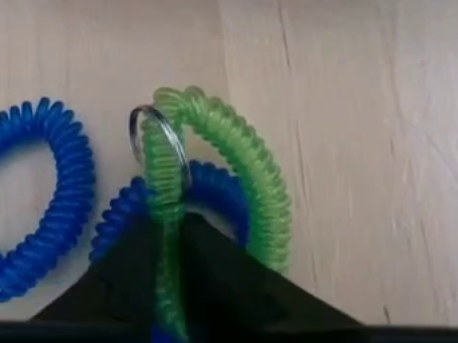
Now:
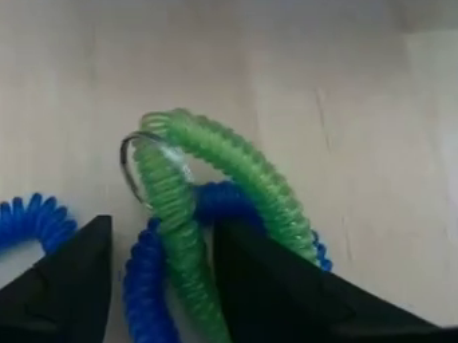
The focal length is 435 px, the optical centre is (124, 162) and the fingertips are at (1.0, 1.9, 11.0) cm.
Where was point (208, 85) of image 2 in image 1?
[176, 6]
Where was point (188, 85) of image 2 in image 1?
[157, 6]
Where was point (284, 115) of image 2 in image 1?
[249, 35]
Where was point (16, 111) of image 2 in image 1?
out of view
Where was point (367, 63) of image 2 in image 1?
out of view
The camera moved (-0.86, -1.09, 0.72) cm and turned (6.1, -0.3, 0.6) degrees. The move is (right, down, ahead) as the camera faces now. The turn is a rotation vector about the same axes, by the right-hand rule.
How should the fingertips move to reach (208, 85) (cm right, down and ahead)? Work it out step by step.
Same point in image 1: (176, 6)
Lens distortion: small
Corrected for the turn = (176, 6) rotated by (-6.1, 0.3, -0.6) degrees = (175, 56)
Disparity in x = 175 - 208 = -33 px
Pixels from centre = 175 - 124 = 51 px
Depth = (focal length · move right - pixels from centre · move ahead) / disparity = (435 · (-0.86) - 51 · 0.72) / (-33) = (-374.1 - 36.72) / (-33) = -410.82 / (-33) = 12.4 cm
Right of the camera = (x - centre x) · depth / focal length = (208 - 124) · 12.4 / 435 = 2.4 cm
Down from the camera = (y - centre y) · depth / focal length = (85 - 162) · 12.4 / 435 = -2.2 cm
Offset = (right, down, depth) - fingertips = (2.4, -2.2, 12.4) - (1.0, 1.9, 11.0) = (1.4, -4.1, 1.4) cm
Between the fingers? no
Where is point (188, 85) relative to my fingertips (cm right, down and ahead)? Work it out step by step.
Same point in image 1: (157, 6)
Lens distortion: small
Corrected for the turn = (157, 6) rotated by (-6.1, 0.3, -0.6) degrees = (157, 56)
Disparity in x = 157 - 188 = -31 px
Pixels from centre = 157 - 124 = 33 px
Depth = (focal length · move right - pixels from centre · move ahead) / disparity = (435 · (-0.86) - 33 · 0.72) / (-31) = (-374.1 - 23.76) / (-31) = -397.86 / (-31) = 12.8 cm
Right of the camera = (x - centre x) · depth / focal length = (188 - 124) · 12.8 / 435 = 1.9 cm
Down from the camera = (y - centre y) · depth / focal length = (85 - 162) · 12.8 / 435 = -2.3 cm
Offset = (right, down, depth) - fingertips = (1.9, -2.3, 12.8) - (1.0, 1.9, 11.0) = (0.9, -4.2, 1.8) cm
Between the fingers? no
